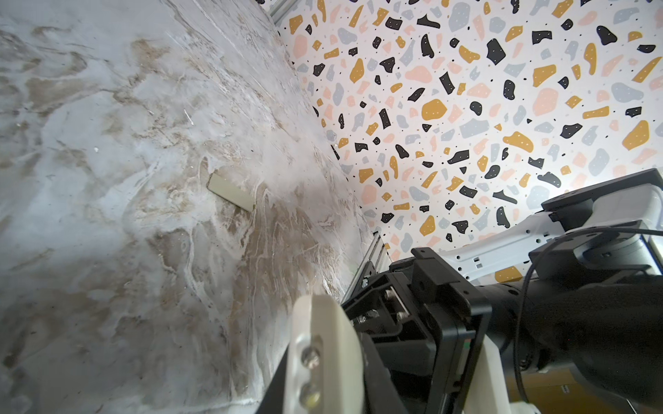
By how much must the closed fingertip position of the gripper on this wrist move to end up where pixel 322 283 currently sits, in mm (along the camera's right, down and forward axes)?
(-7, 49, 282)

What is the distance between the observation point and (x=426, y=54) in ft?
2.136

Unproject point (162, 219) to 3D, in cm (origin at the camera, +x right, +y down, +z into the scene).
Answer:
(-14.2, 0.1, 20.0)

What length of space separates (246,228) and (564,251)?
0.973 feet

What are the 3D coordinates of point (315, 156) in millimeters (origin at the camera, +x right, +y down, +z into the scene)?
(-29, -139, 568)

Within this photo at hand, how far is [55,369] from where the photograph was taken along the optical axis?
0.403ft

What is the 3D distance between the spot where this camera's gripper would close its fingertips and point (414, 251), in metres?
0.106

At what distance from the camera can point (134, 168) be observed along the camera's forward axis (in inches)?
7.71

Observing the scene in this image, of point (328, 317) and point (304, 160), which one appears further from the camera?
point (304, 160)

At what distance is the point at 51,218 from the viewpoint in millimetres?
143

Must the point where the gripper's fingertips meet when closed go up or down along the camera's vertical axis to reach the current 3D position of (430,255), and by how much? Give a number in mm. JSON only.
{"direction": "up", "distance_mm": 26}

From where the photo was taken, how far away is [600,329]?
0.122 m

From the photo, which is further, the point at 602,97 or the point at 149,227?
the point at 602,97

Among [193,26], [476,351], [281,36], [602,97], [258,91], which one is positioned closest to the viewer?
[476,351]

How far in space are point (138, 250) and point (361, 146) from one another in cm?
67.4

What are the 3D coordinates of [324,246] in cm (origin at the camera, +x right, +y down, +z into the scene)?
(-0.5, 5.0, 43.1)

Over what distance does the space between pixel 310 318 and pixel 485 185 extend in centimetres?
77.1

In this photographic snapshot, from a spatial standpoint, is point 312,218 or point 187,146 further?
point 312,218

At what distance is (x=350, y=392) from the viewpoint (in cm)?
6.0

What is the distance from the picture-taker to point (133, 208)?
0.184 m

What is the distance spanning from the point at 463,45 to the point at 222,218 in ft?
2.440

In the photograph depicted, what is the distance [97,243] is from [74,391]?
0.081 metres

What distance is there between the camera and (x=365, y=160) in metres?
0.758

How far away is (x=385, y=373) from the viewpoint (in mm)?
73

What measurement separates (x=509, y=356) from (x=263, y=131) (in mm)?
405

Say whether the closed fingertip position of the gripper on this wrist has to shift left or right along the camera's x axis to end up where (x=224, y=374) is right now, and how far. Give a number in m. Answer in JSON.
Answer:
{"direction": "left", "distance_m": 0.085}

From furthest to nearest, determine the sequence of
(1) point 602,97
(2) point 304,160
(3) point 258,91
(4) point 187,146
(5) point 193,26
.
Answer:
(1) point 602,97, (2) point 304,160, (3) point 258,91, (5) point 193,26, (4) point 187,146
